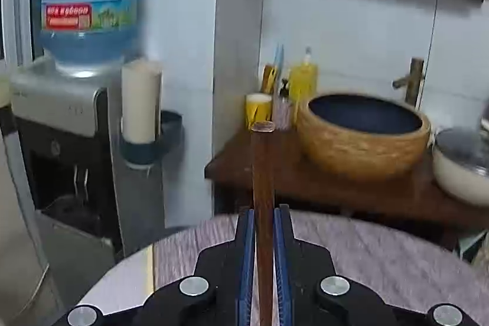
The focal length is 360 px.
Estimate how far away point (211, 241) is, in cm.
66.7
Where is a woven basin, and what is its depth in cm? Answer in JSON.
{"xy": [357, 136], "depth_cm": 84.1}
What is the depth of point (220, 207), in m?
1.088
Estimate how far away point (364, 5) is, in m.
1.129
